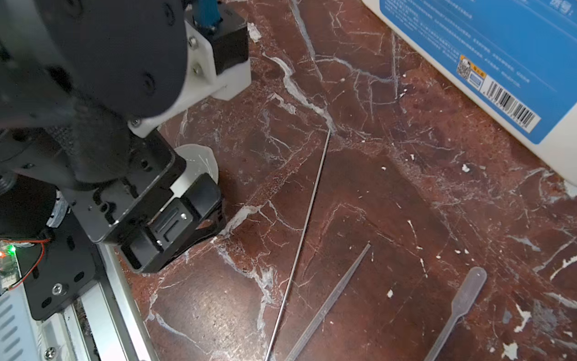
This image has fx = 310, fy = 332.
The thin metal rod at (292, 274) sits 246 mm from the camera.
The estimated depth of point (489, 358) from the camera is 197 mm.
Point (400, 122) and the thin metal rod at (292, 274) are 157 mm apart.
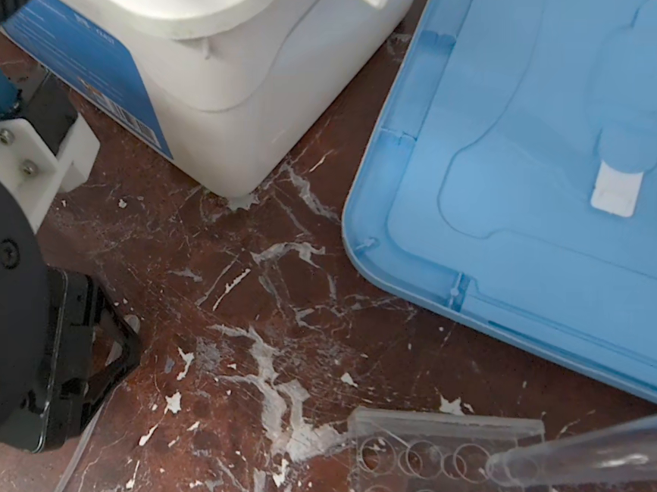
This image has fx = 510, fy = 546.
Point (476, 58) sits 365 mm from the camera.
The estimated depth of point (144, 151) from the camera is 333 mm.
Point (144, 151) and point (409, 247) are 177 mm apart.
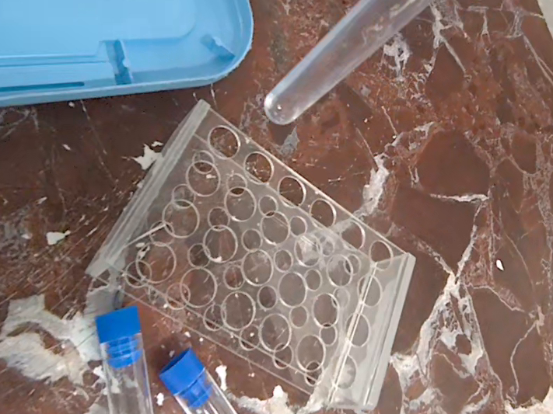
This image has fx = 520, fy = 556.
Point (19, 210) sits 230 mm from the camera.
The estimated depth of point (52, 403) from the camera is 221 mm.
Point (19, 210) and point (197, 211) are 70 mm apart.
